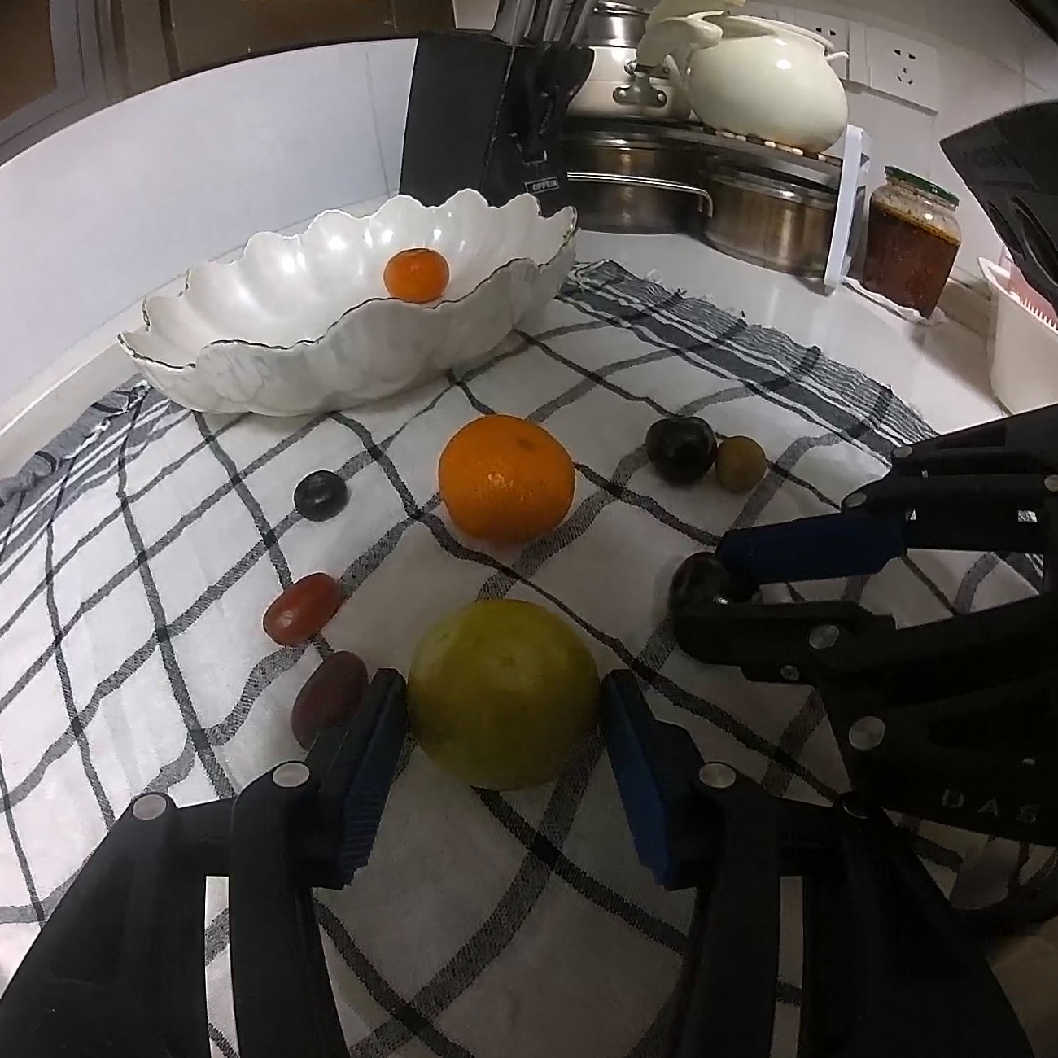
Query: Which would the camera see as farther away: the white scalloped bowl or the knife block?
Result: the knife block
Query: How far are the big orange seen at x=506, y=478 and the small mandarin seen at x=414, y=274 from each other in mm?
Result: 218 mm
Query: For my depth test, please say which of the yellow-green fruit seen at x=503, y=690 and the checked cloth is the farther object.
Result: the checked cloth
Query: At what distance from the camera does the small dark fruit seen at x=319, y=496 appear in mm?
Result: 189 mm
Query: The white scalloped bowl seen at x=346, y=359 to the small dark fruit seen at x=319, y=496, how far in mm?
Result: 56 mm
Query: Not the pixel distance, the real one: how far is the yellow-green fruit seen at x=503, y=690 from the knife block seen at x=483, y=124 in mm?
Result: 396 mm
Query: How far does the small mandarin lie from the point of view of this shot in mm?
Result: 290 mm
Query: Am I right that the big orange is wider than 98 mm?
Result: no
